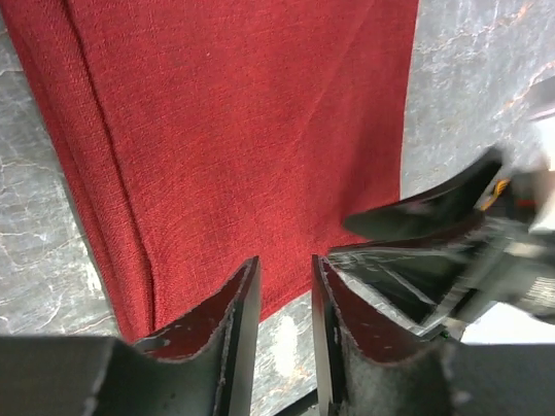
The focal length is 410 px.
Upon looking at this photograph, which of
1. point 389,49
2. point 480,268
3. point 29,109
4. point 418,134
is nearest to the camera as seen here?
point 29,109

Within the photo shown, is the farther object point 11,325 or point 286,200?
point 286,200

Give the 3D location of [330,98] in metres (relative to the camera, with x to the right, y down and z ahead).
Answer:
(0.034, -0.071, 0.262)

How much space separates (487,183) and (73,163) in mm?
239

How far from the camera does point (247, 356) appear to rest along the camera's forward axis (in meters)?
0.112

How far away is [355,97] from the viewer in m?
0.279

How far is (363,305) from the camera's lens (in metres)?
0.100

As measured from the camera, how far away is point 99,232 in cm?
19.5

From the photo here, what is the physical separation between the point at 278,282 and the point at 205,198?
98mm

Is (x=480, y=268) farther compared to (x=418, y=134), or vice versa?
(x=418, y=134)

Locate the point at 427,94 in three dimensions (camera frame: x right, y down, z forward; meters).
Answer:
(0.129, -0.098, 0.343)

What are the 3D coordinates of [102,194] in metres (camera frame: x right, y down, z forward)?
(-0.081, -0.006, 0.190)

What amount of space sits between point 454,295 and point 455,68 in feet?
0.713

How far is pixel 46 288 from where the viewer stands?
0.617 feet

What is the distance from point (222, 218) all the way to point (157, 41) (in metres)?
0.101

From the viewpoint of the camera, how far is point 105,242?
0.199 meters

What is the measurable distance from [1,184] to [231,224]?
11.7 cm

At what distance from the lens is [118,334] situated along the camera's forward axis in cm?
22.2

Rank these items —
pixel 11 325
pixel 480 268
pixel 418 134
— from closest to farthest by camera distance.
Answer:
pixel 11 325, pixel 480 268, pixel 418 134

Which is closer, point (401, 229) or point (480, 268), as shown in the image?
point (480, 268)

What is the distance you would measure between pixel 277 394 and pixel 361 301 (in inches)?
11.18

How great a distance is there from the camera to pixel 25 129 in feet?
0.530

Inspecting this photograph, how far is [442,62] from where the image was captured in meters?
0.341
